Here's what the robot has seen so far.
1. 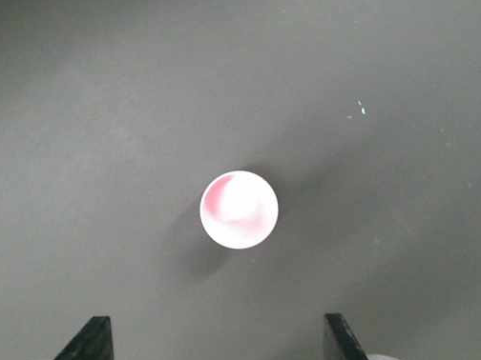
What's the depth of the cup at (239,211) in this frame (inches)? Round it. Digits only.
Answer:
16
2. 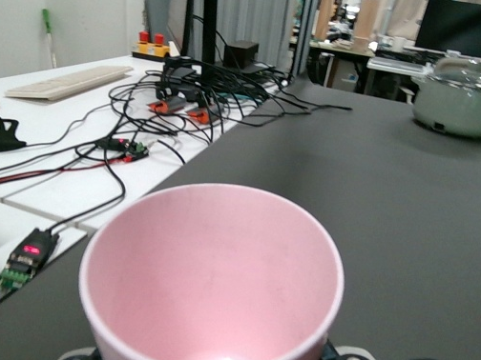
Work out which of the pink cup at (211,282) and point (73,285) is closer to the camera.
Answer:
pink cup at (211,282)
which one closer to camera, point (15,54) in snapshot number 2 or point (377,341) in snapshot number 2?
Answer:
point (377,341) in snapshot number 2
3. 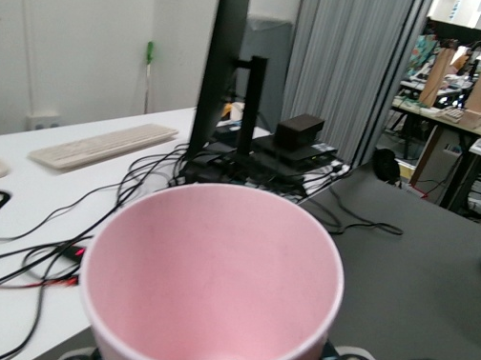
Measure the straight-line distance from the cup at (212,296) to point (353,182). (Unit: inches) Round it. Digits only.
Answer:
43
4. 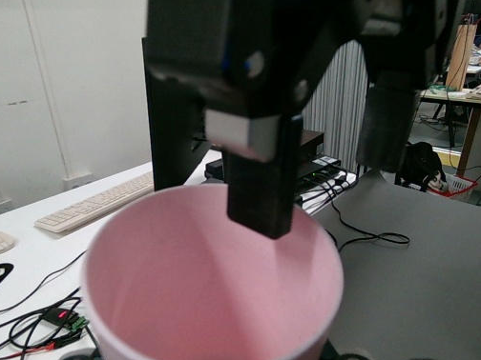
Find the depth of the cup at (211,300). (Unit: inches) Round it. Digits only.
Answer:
6
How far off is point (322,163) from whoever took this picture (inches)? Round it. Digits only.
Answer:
48
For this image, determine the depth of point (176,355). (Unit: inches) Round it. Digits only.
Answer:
6
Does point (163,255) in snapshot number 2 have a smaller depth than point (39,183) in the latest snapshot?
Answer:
yes
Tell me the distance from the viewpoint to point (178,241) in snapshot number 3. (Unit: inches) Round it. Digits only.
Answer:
5
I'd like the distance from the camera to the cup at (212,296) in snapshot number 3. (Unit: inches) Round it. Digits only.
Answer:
6
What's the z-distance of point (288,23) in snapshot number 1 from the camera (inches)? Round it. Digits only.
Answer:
17
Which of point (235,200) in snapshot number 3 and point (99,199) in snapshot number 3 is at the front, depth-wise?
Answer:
point (235,200) in snapshot number 3
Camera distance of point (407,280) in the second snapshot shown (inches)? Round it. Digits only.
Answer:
18
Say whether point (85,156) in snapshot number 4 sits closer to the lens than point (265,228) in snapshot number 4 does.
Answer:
no
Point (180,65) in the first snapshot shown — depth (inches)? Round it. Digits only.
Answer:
16
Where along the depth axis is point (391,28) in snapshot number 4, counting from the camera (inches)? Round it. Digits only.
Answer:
6
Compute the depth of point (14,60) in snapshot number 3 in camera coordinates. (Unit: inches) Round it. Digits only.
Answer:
77
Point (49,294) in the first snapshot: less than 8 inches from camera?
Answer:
no
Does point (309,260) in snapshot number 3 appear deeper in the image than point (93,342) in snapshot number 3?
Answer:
no
